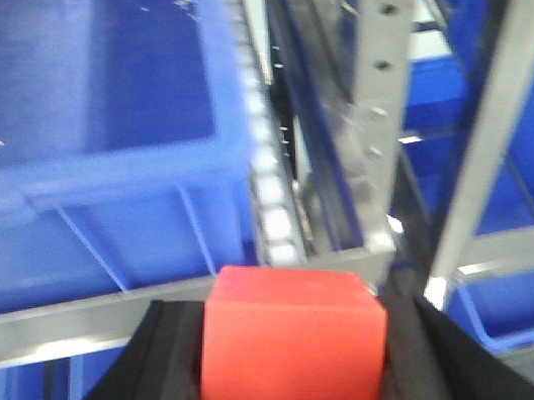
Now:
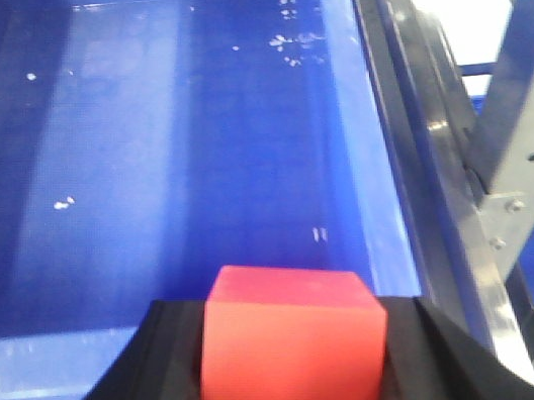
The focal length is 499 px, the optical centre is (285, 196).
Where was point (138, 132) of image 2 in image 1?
[58, 84]
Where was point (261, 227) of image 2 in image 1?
hidden
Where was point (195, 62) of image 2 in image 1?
[108, 22]
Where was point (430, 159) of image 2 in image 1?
[312, 85]
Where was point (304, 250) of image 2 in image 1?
hidden
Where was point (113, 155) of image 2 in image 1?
[37, 104]
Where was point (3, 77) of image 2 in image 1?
out of view
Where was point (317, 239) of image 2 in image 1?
hidden
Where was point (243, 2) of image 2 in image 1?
out of view
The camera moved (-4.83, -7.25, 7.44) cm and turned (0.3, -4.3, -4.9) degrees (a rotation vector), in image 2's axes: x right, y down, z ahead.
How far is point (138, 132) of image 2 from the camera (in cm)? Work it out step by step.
Match in image 1: (58, 84)
Lens distortion: small
With the camera's turn undone = (58, 84) rotated by (-0.3, 4.3, 4.9) degrees = (112, 73)
Parallax in y = 73 - 132 = -59 px
Pixels from centre = 73 - 196 = -123 px
Depth = (focal length * move down - pixels from centre * move ahead) / parallax = (499 * (-7.25) - (-123) * 7.44) / (-59) = (-3617.75 - (-915.12)) / (-59) = -2702.63 / (-59) = 45.8 cm
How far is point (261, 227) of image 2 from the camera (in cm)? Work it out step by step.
Match in image 1: hidden, so can't triangulate
Depth by eye ~ 40.5 cm
